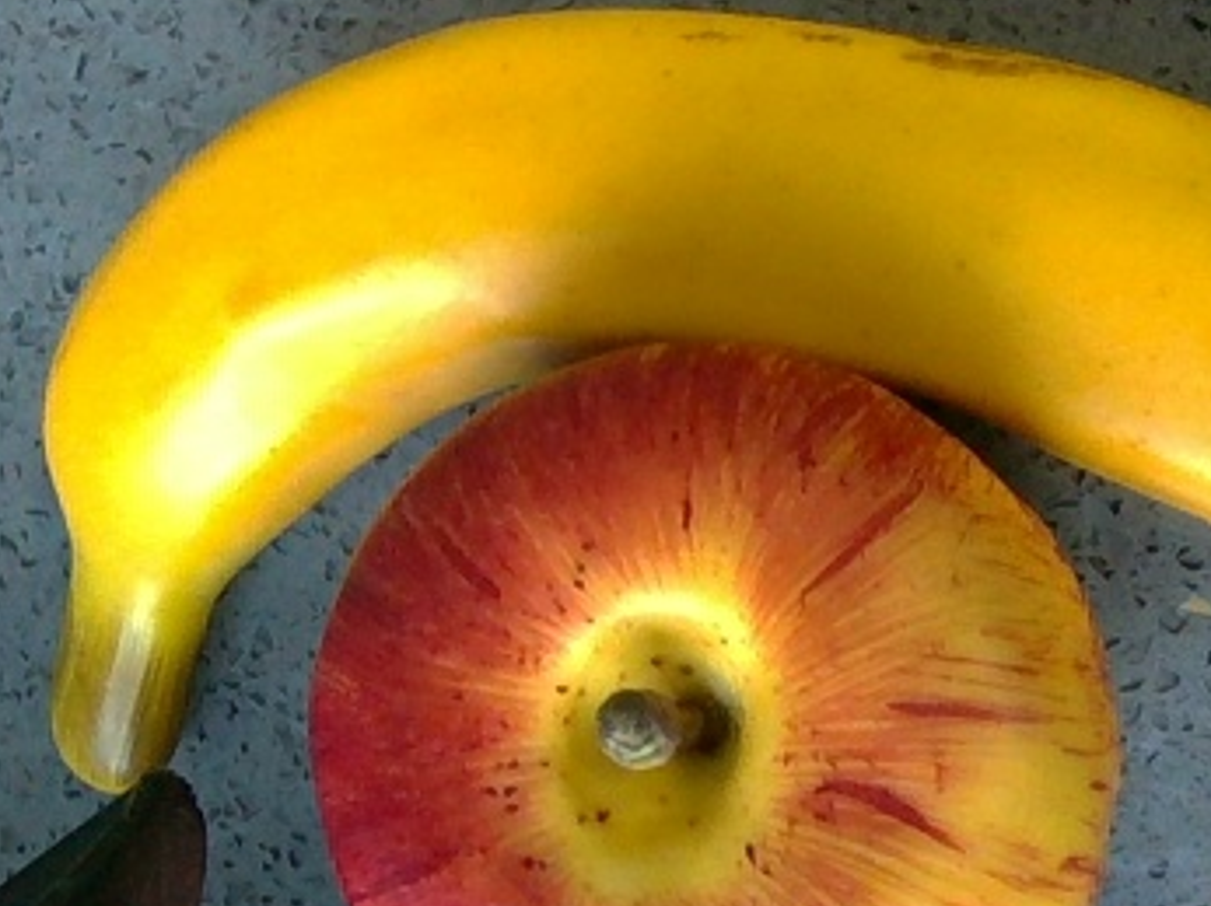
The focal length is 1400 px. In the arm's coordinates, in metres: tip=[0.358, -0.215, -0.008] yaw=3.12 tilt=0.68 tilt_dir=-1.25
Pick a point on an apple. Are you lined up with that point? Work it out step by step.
Apple: pixel (701, 739)
Where the gripper would land if lowered vertically: (757, 819)
Gap right in the image ≈ -0.005 m
Gap up in the image ≈ 0.005 m
Image right, in the arm's axes = (cos(yaw), sin(yaw)) = (cos(3.12), sin(3.12)) = (-1.000, 0.022)
Image up, in the arm's axes = (-sin(yaw), cos(yaw)) = (-0.022, -1.000)
Move = gap right × image right + gap up × image up = -0.005 × (-1.000, 0.022) + 0.005 × (-0.022, -1.000) = (0.005, -0.005) m
Goal = tip + move = (0.358, -0.215) + (0.005, -0.005) = (0.363, -0.220) m
Length of the move = √(0.005² + (-0.005)²) = 0.007 m
Lined up (within 0.02 m)? 0.007 < 0.02, so yes
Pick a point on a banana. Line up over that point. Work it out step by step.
Banana: pixel (911, 267)
Where the gripper would land if lowered vertically: (757, 819)
Gap right in the image ≈ 0.011 m
Gap up in the image ≈ 0.047 m
Image right, in the arm's axes = (cos(yaw), sin(yaw)) = (cos(3.12), sin(3.12)) = (-1.000, 0.022)
Image up, in the arm's axes = (-sin(yaw), cos(yaw)) = (-0.022, -1.000)
Move = gap right × image right + gap up × image up = 0.011 × (-1.000, 0.022) + 0.047 × (-0.022, -1.000) = (-0.012, -0.047) m
Goal = tip + move = (0.358, -0.215) + (-0.012, -0.047) = (0.346, -0.262) m
Length of the move = √((-0.012)² + (-0.047)²) = 0.049 m
Lined up already (within 0.02 m)? 0.049 ≥ 0.02, so no
